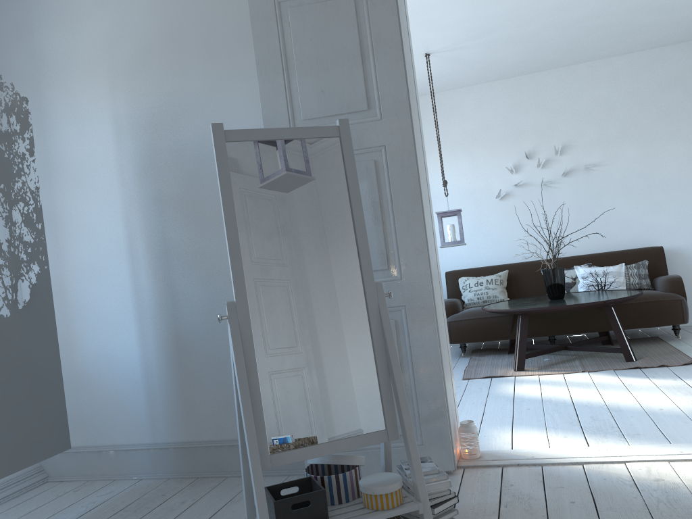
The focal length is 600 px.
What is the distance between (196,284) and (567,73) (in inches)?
194

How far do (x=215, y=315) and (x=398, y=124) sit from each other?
1.31m

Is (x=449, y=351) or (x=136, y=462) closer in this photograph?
(x=449, y=351)

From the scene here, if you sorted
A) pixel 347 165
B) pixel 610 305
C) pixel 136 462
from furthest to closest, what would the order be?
pixel 610 305 > pixel 136 462 > pixel 347 165

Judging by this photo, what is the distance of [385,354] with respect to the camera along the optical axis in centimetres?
207

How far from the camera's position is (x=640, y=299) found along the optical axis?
17.3 ft

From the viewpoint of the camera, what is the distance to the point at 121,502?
2.83 meters

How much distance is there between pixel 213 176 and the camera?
3028 millimetres

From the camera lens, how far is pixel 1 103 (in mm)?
2741

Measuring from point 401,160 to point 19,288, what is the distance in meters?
2.28

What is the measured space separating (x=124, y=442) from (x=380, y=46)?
2.41 m

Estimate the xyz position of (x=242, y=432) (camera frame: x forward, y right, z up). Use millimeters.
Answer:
(1996, -343, -541)

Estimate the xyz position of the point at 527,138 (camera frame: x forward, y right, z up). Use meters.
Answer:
(6.39, 1.93, 1.41)

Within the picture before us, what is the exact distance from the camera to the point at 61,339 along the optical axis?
10.9 ft

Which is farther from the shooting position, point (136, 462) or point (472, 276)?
point (472, 276)

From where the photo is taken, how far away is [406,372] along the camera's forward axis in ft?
8.76

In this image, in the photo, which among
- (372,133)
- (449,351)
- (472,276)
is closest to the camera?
(372,133)

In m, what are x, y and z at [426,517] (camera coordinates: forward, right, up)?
(1.93, 0.26, -0.80)

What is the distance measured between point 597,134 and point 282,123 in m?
4.58

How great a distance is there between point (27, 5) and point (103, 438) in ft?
7.96

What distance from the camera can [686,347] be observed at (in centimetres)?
491

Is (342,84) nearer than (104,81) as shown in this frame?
Yes

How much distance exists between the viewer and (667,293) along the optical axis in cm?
527
